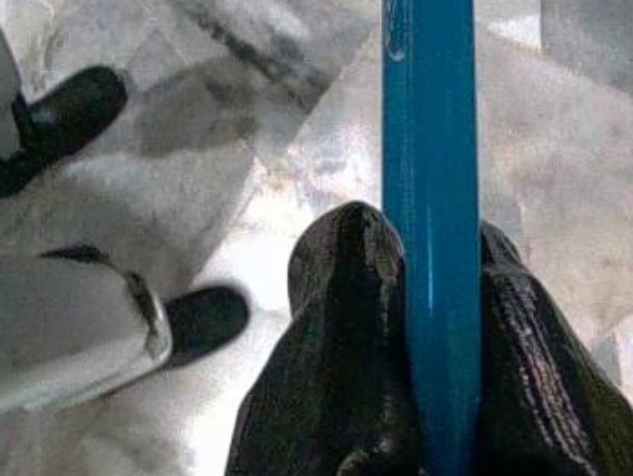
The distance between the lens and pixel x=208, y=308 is seventy-three centimetres.
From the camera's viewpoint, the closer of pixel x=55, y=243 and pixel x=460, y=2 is pixel x=460, y=2.
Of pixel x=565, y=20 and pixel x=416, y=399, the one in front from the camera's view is pixel x=416, y=399.
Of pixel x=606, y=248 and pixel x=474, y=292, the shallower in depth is pixel x=474, y=292.
